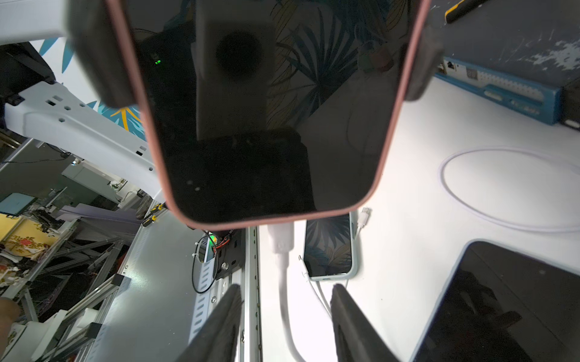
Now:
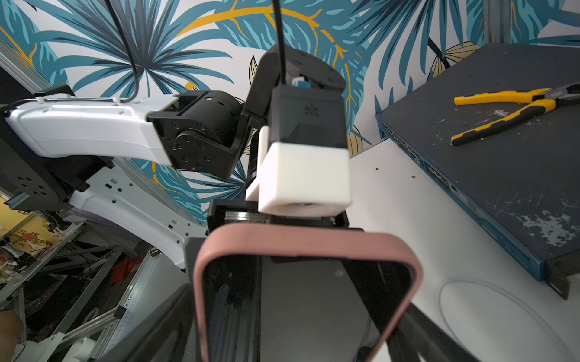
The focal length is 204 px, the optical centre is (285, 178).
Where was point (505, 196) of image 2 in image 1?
[511, 47]
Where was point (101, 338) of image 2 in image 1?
[103, 306]
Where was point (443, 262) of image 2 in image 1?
[443, 142]
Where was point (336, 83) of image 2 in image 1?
moved
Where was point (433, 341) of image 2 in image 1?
on the gripper
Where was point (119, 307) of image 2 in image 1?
[116, 275]
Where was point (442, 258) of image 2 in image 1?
[442, 138]
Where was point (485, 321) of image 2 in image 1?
[493, 179]
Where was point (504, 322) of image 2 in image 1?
[515, 174]
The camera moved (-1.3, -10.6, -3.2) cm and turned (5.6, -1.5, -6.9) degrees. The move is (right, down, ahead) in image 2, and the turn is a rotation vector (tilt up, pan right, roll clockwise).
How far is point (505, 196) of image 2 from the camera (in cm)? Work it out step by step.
Same point in image 1: (511, 47)
Lens distortion: small, but non-square pixels can throw off triangulation
Estimated depth: about 26.6 cm
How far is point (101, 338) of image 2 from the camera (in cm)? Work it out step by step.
Same point in image 1: (103, 306)
Lens distortion: small, but non-square pixels can throw off triangulation
Estimated depth: about 61.3 cm
